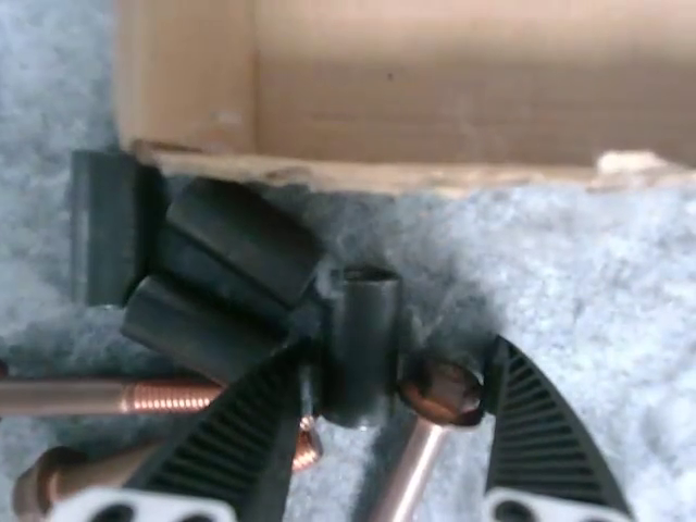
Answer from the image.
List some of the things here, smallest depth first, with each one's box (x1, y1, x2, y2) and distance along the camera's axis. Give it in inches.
1. black cylindrical tube: [167, 178, 323, 307], 4.1 in
2. black cylindrical tube: [71, 150, 166, 307], 4.2 in
3. black cylindrical tube: [322, 269, 401, 427], 4.3 in
4. black cylindrical tube: [122, 276, 285, 385], 4.3 in
5. copper bolt: [369, 359, 482, 522], 4.3 in
6. cardboard box: [115, 0, 696, 195], 4.4 in
7. copper bolt: [0, 378, 222, 417], 4.7 in
8. copper bolt: [13, 430, 322, 522], 4.7 in

